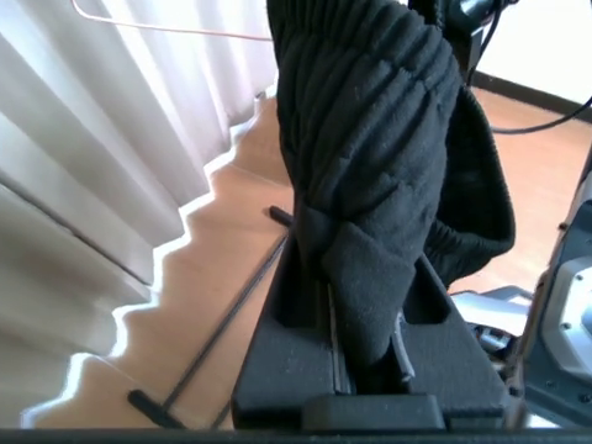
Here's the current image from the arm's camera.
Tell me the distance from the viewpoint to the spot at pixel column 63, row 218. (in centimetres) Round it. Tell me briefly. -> The camera sees the spot at pixel column 63, row 218 at a depth of 110 cm.
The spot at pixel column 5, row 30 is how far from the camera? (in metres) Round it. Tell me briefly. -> The spot at pixel column 5, row 30 sits 0.79 m from the camera.
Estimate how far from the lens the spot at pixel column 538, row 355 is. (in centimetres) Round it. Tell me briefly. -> The spot at pixel column 538, row 355 lies at roughly 42 cm from the camera.
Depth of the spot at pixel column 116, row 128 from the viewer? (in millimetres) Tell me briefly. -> From the lens, the spot at pixel column 116, row 128 is about 1148 mm away.
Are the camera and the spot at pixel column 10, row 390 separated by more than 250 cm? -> no
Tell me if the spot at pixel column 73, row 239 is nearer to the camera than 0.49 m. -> no
